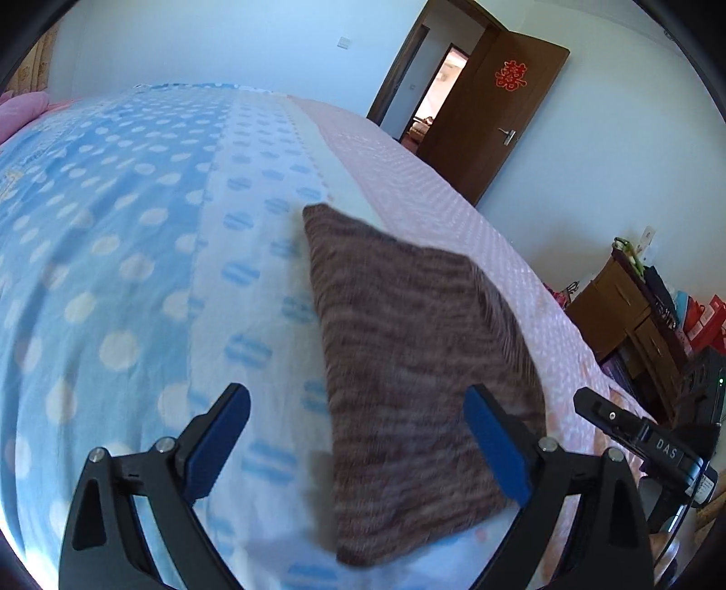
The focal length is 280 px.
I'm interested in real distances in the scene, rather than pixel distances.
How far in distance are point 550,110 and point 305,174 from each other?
85.49 inches

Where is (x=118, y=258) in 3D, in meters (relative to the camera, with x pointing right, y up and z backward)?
(-0.182, 0.040, -0.155)

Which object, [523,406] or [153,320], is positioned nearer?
[153,320]

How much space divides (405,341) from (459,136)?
8.110ft

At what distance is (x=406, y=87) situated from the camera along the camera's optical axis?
2.845 metres

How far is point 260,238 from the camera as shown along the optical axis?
0.231 metres

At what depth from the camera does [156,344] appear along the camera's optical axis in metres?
0.136

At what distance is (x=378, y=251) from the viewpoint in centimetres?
22.1

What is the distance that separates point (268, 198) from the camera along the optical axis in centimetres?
26.8

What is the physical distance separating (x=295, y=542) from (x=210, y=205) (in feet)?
0.895

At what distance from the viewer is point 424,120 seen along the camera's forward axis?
333.0cm

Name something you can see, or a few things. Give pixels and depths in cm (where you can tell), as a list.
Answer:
- brown wooden door (494, 113): 157.7 cm
- wooden dresser (635, 313)
- bedspread (136, 254): 16.5 cm
- red paper ornament (511, 74)

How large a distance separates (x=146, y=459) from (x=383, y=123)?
13.640 feet

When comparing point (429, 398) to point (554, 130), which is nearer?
point (429, 398)

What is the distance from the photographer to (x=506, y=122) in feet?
4.988

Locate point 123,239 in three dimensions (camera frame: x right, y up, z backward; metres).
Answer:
(-0.192, 0.059, -0.166)

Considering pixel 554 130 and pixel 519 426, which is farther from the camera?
pixel 554 130

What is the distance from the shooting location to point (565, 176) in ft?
4.300
